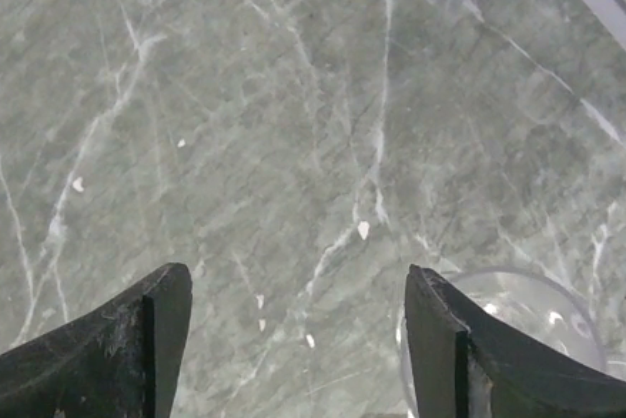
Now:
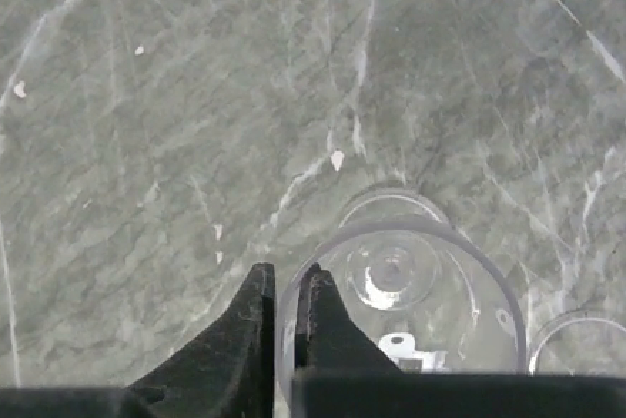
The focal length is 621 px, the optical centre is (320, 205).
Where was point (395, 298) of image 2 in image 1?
hidden
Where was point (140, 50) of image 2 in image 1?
[182, 143]
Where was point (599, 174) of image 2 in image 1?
[604, 227]
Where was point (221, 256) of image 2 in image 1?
[264, 323]
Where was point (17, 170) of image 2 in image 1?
[78, 256]
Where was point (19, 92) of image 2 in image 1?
[77, 186]
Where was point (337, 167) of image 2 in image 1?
[363, 236]
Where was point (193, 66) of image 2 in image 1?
[229, 154]
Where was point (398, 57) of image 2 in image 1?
[412, 134]
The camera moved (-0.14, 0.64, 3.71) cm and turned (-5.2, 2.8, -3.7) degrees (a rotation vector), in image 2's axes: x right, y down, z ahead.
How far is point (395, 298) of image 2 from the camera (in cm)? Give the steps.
Match in image 1: hidden, so can't triangulate
Depth by eye ≈ 33.8 cm
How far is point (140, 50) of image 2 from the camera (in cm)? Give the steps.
Match in image 1: (182, 143)
Lens distortion: small
Without the rotation = (182, 143) rotated by (5.2, -2.8, 3.7) degrees = (154, 74)
Parallax in y = 74 - 50 = 24 px
Pixels from centre = 74 - 205 = -131 px
Depth = (focal length * move down - pixels from centre * move ahead) / parallax = (621 * 0.64 - (-131) * 3.71) / 24 = (397.44 - (-486.01)) / 24 = 883.45 / 24 = 36.8 cm
